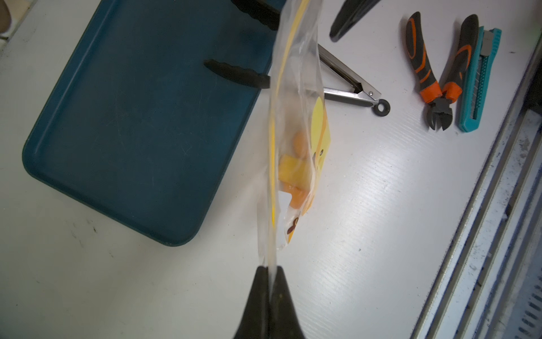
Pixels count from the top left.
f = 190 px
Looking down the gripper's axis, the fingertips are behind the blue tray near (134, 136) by 7.6 inches.
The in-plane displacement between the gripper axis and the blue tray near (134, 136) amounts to 7.5 inches to the left and 0.3 inches up.
